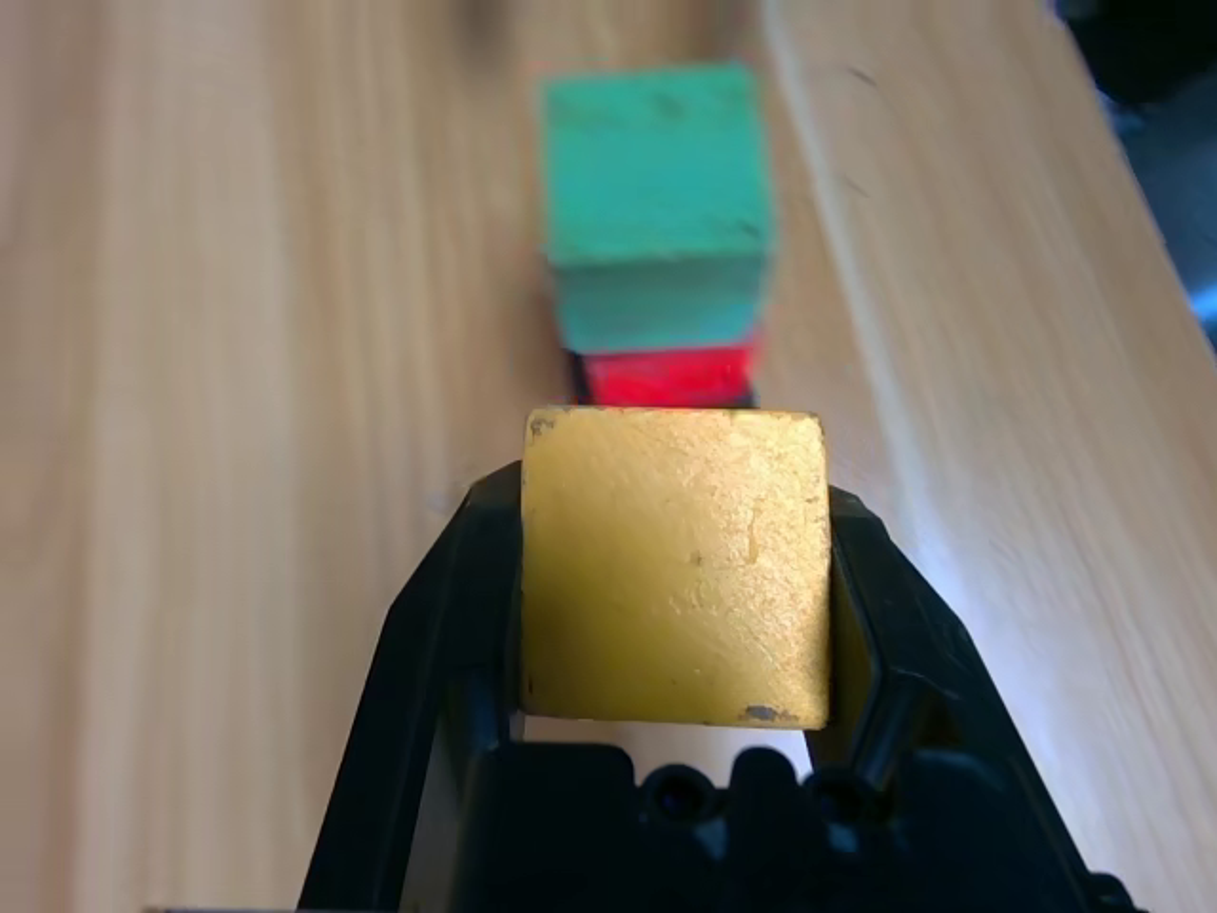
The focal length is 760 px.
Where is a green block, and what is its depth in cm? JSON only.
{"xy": [656, 156], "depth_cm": 13.6}
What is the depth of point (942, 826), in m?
0.06
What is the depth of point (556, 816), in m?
0.06
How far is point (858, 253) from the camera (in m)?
0.21
